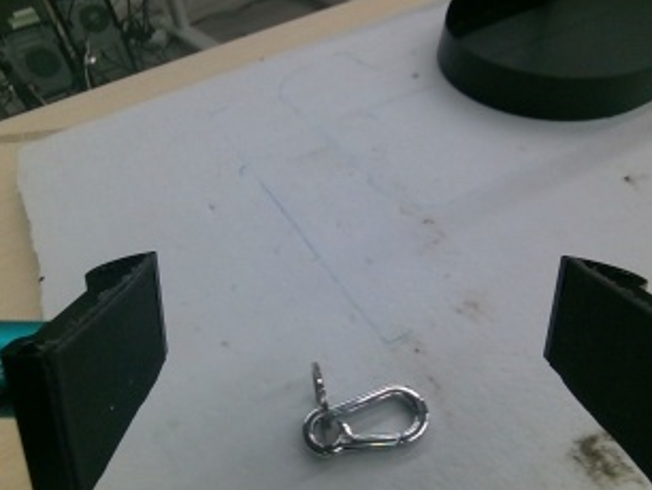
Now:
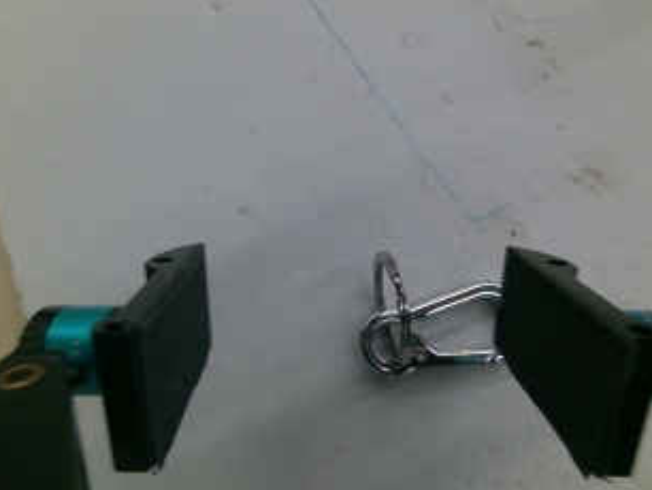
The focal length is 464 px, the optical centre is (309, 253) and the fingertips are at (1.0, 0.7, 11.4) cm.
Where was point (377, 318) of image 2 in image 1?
[315, 413]
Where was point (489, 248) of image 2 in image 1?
[399, 362]
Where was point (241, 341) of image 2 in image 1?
[217, 438]
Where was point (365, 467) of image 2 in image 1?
out of view
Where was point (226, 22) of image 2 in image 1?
[218, 217]
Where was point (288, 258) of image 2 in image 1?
[255, 376]
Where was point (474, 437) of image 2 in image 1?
out of view
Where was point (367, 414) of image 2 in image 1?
out of view
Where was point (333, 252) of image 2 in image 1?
[287, 370]
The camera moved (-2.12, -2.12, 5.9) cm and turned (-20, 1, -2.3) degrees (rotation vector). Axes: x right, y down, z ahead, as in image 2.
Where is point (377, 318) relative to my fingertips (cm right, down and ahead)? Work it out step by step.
Same point in image 1: (315, 413)
Lens distortion: small
Without the rotation = (315, 413) rotated by (20, -1, 2.3) degrees = (304, 245)
Shift in x = 304 − 377 = -73 px
Pixels from centre = 304 − 309 = -5 px
Depth = (focal length × move right − pixels from centre × move ahead) ÷ shift = (464 × (-2.12) − (-5) × 5.9) ÷ (-73) = (-983.68 − (-29.5)) ÷ (-73) = -954.18 ÷ (-73) = 13.1 cm
Right of the camera = (x − centre x) × depth ÷ focal length = (377 − 309) × 13.1 ÷ 464 = 1.9 cm
Down from the camera = (y − centre y) × depth ÷ focal length = (318 − 253) × 13.1 ÷ 464 = 1.8 cm
Offset = (right, down, depth) − fingertips = (1.9, 1.8, 13.1) − (1.0, 0.7, 11.4) = (0.9, 1.1, 1.7) cm
Between the fingers? maybe
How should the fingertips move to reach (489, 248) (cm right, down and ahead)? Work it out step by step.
Same point in image 1: (399, 362)
Lens distortion: small
Without the rotation = (399, 362) rotated by (20, -1, 2.3) degrees = (388, 201)
Shift in x = 388 − 489 = -101 px
Pixels from centre = 388 − 309 = 79 px
Depth = (focal length × move right − pixels from centre × move ahead) ÷ shift = (464 × (-2.12) − 79 × 5.9) ÷ (-101) = (-983.68 − 466.1) ÷ (-101) = -1449.78 ÷ (-101) = 14.4 cm
Right of the camera = (x − centre x) × depth ÷ focal length = (489 − 309) × 14.4 ÷ 464 = 5.6 cm
Down from the camera = (y − centre y) × depth ÷ focal length = (248 − 253) × 14.4 ÷ 464 = -0.2 cm
Offset = (right, down, depth) − fingertips = (5.6, -0.2, 14.4) − (1.0, 0.7, 11.4) = (4.6, -0.9, 3.0) cm
Between the fingers? no
